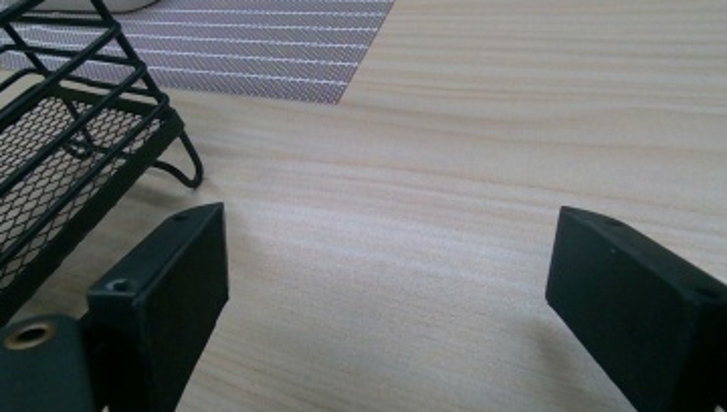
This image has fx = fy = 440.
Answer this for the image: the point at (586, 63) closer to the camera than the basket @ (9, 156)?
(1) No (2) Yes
2
